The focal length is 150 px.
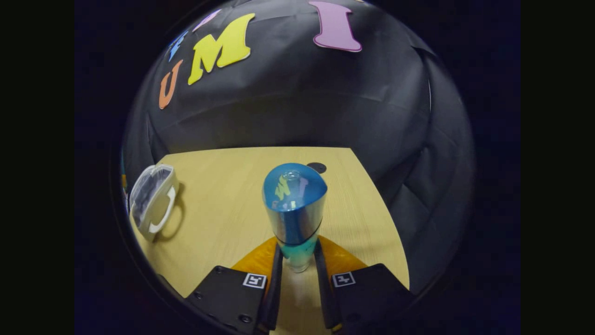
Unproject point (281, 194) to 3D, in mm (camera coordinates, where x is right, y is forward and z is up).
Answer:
(-8, 73, -14)

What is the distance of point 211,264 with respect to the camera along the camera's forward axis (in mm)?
156

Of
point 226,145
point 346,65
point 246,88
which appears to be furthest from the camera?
point 226,145

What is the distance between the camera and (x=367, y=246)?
18.4 cm

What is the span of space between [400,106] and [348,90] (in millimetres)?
224

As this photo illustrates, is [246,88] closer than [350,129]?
Yes

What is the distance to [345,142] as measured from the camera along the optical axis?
1.641ft

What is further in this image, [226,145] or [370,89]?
[226,145]

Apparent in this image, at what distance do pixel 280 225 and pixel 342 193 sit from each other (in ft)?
0.802

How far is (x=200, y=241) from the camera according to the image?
0.193 metres

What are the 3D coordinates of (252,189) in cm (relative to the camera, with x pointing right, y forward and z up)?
(-10.6, 32.3, -4.9)

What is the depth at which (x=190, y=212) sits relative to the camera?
250mm

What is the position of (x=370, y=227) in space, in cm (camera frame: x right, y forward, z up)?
(12.5, 21.6, -11.2)

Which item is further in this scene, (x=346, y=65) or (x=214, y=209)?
(x=346, y=65)

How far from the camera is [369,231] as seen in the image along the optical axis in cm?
20.9

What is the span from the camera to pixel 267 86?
1.263 feet

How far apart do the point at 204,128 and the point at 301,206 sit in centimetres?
63.5

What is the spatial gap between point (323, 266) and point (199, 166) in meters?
0.509

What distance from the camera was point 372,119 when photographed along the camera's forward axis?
441 mm

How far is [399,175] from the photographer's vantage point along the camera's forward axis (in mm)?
591

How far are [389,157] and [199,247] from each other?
0.694m

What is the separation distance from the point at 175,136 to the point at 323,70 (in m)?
0.733

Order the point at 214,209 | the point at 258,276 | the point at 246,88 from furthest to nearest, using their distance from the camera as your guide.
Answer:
the point at 246,88, the point at 214,209, the point at 258,276
